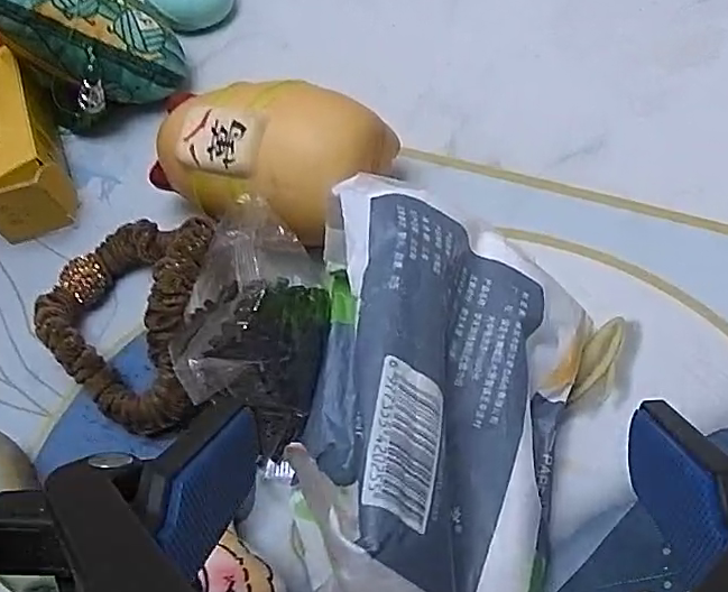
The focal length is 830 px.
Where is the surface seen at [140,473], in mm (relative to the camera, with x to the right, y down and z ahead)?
(-28, 23, 102)

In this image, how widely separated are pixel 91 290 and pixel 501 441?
5.74 inches

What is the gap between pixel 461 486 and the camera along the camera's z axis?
0.175 m

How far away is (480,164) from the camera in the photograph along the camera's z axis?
27.1 centimetres

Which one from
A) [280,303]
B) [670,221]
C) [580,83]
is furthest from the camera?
[580,83]

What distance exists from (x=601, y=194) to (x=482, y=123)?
49 mm

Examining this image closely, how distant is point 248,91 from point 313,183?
3.8 centimetres

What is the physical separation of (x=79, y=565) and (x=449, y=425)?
0.111 metres

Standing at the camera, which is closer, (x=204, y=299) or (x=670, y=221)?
(x=204, y=299)

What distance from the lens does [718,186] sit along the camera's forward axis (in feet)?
0.824

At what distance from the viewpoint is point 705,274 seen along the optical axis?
0.779 ft

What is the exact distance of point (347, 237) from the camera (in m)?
0.194

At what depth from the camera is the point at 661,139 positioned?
264mm

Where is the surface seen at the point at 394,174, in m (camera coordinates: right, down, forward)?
(0.010, -0.040, 0.276)

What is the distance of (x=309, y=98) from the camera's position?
234mm

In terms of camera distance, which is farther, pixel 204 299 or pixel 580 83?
pixel 580 83

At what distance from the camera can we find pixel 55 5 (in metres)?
0.269

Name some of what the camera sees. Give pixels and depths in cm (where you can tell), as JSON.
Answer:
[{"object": "yellow carton", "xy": [10, 154], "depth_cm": 26.8}, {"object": "clear bag", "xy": [251, 333]}, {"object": "green pouch", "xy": [83, 30], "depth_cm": 27.6}, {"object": "yellow toy", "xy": [274, 154], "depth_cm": 22.9}]
